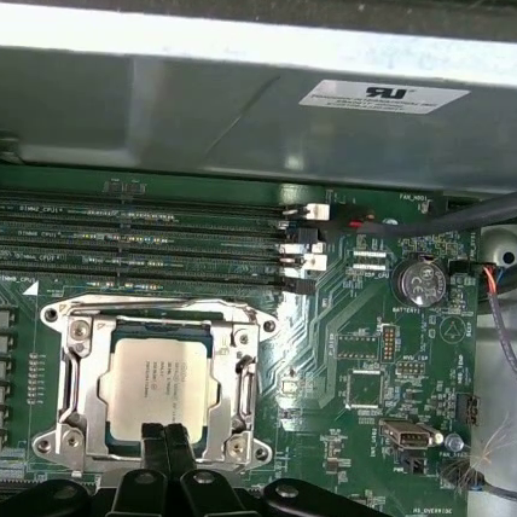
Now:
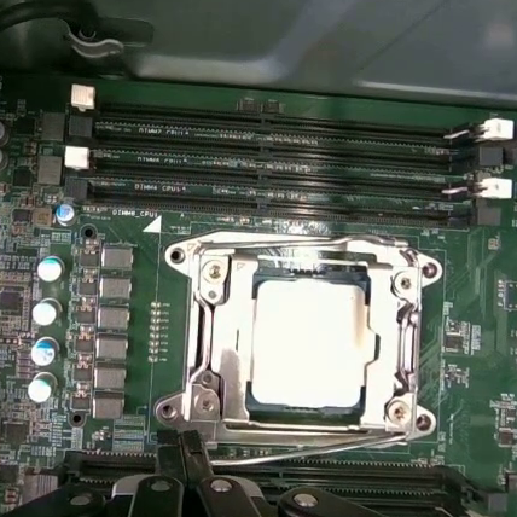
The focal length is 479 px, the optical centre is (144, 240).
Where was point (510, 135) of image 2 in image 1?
[326, 217]
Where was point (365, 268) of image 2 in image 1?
[209, 327]
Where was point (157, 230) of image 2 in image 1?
[35, 293]
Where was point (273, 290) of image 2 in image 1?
[129, 345]
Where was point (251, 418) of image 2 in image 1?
[110, 452]
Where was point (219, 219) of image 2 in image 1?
[87, 283]
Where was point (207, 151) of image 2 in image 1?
[77, 226]
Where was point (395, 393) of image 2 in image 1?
[234, 431]
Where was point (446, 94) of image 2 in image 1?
[282, 177]
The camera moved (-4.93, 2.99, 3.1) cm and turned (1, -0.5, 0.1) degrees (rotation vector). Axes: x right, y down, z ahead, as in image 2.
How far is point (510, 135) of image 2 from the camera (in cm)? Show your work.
Same point in image 1: (326, 217)
Lens distortion: too large to triangulate
Estimated depth ≈ 16.1 cm
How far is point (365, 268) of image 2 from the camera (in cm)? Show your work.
Same point in image 1: (209, 327)
Lens distortion: small
Without the rotation = (209, 327) rotated by (-1, 0.5, -0.1) degrees = (214, 336)
Parallax in x = 214 - 365 = -151 px
Pixels from centre = 214 - 144 = 70 px
Depth = (focal length × move right - pixels from centre × move ahead) / parallax = (479 × (-4.93) - 70 × 3.1) / (-151) = (-2361.47 - 217) / (-151) = -2578.47 / (-151) = 17.1 cm
